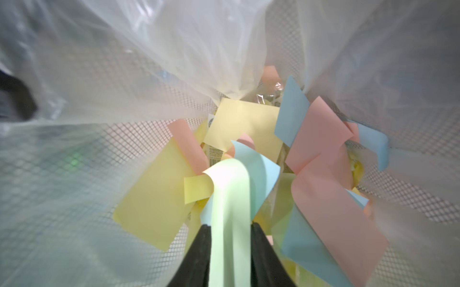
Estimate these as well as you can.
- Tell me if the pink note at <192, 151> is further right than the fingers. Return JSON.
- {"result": false}
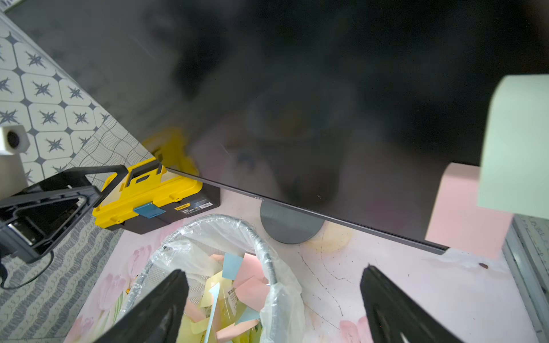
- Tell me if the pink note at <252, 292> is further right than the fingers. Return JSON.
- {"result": false}
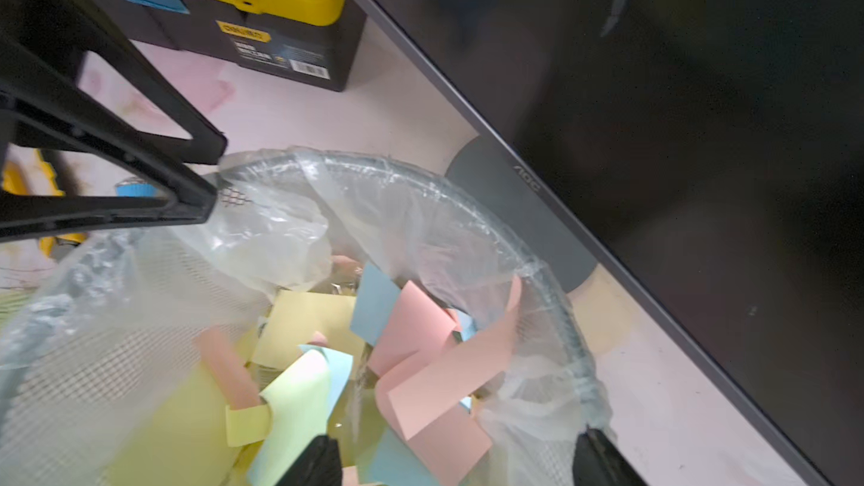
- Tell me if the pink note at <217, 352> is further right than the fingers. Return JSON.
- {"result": false}
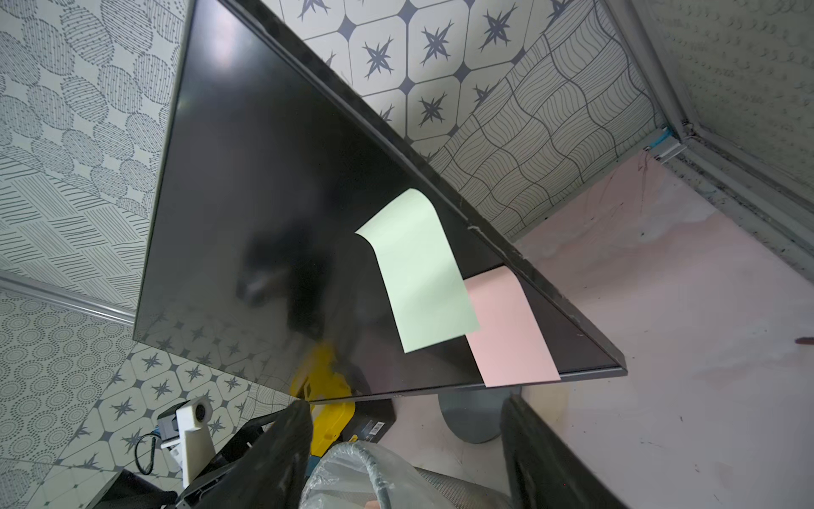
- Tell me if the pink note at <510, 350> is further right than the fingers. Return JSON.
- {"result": true}
